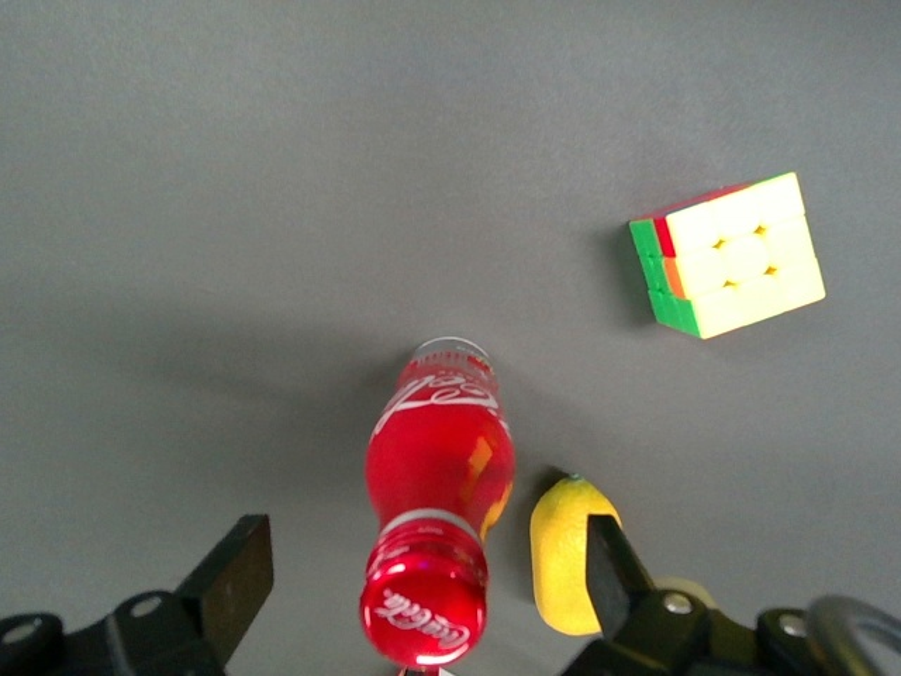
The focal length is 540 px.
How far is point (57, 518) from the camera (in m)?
0.30
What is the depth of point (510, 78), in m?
0.27
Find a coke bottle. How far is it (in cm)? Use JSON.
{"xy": [430, 524], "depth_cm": 12.0}
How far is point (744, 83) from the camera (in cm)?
26.8
